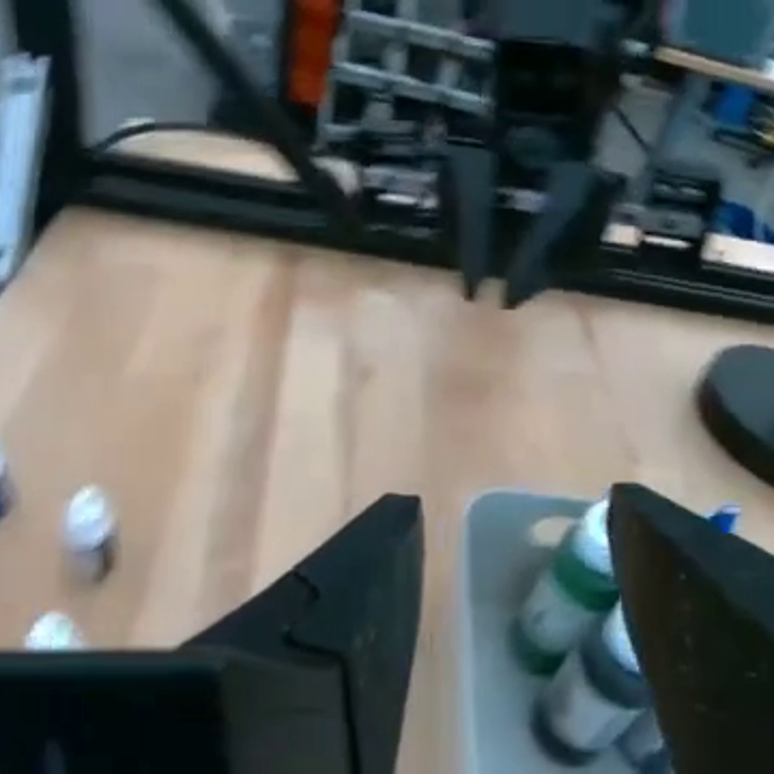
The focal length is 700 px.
**For a straight-on approach to the bottle at (592, 699), what lateral and vertical repositioning does the gripper need first? Use a full sentence.**
Aiming the tool tip at the bottle at (592, 699) without moving forward requires 4.4 centimetres right and 15.1 centimetres down.

**Tell me the distance from the viewpoint to the bottle at (592, 699). Use a full sentence.**
Along the camera's viewing axis, the bottle at (592, 699) is 27.0 centimetres out.

